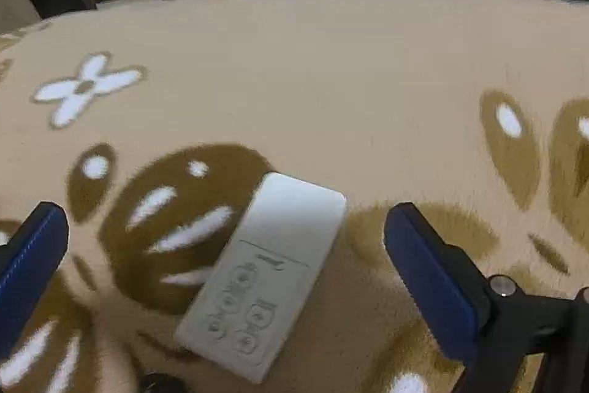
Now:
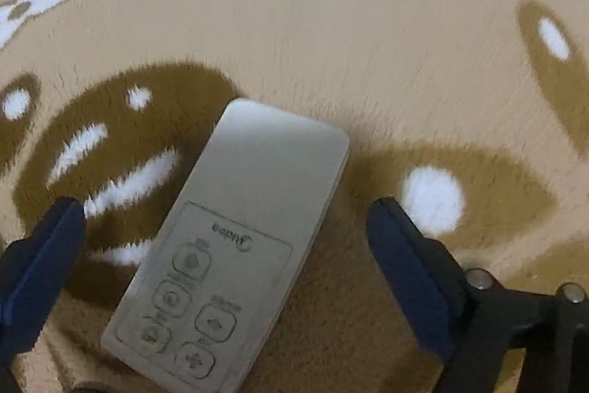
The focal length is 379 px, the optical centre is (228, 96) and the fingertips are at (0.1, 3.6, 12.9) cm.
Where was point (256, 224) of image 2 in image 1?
[285, 253]
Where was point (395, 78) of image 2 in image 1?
[382, 157]
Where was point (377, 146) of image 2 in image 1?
[366, 204]
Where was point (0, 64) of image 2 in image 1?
[75, 133]
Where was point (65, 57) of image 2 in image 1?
[133, 133]
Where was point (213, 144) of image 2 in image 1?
[255, 202]
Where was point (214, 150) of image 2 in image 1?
[255, 206]
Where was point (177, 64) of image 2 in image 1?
[225, 146]
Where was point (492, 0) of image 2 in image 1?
[465, 92]
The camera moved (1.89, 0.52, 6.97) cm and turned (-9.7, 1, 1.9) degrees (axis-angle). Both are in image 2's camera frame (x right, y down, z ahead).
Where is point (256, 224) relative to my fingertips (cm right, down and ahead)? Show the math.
Match in image 1: (285, 253)
Lens distortion: too large to triangulate
Depth ≈ 11.7 cm
Right of the camera ≈ 0.9 cm
Down from the camera ≈ 4.1 cm
From the fingertips = (right, down, depth) - fingertips = (0.9, 4.1, 11.7) - (0.1, 3.6, 12.9) = (0.8, 0.5, -1.2) cm
Is that point where the fingertips would close? yes
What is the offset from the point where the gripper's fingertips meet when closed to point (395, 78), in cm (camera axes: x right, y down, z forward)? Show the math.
Match in image 1: (382, 157)
Lens distortion: too large to triangulate
Depth ≈ 15.6 cm
Right of the camera ≈ 7.4 cm
Down from the camera ≈ -0.8 cm
From the fingertips = (right, down, depth) - fingertips = (7.4, -0.8, 15.6) - (0.1, 3.6, 12.9) = (7.3, -4.4, 2.7) cm
Is that point where the fingertips would close? no
